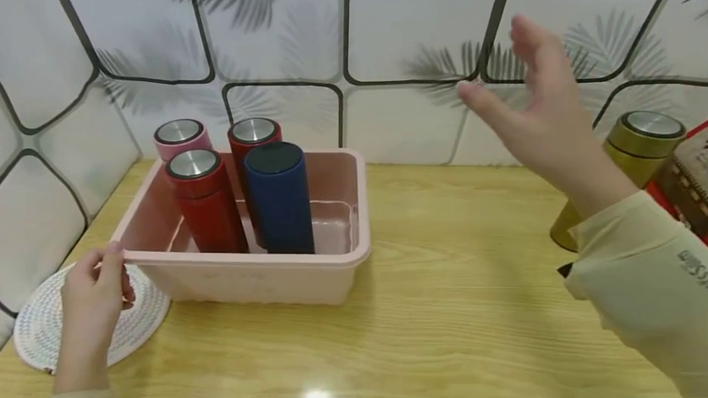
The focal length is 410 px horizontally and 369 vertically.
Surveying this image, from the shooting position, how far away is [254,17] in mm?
533

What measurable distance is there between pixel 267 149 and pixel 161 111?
0.347m

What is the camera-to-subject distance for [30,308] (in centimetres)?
49.6

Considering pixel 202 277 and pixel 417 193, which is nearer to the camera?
pixel 202 277

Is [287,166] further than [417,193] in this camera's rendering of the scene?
No

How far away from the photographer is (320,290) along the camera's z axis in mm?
474

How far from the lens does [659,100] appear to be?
2.144ft

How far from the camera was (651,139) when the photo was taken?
18.95 inches

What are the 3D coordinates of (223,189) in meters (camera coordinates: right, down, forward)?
(-0.147, -0.012, 0.444)

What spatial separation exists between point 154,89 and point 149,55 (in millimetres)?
70

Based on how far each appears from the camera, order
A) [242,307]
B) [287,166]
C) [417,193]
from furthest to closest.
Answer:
[417,193], [242,307], [287,166]

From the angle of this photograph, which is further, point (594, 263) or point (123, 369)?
point (123, 369)

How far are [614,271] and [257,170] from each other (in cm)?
31.3

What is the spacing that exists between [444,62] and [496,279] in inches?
13.46

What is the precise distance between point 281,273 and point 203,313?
0.151m

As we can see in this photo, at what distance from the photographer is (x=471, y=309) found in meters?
0.544

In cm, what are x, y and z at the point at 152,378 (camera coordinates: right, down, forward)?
(-23.5, 23.4, 45.0)

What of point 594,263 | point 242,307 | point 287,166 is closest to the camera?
point 594,263

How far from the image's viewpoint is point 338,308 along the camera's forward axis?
0.525 m

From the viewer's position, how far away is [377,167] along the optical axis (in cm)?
76.0

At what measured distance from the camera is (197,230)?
1.509 ft

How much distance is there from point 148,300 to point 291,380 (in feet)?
0.737

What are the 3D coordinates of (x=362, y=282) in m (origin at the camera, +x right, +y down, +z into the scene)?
(0.011, 0.126, 0.559)
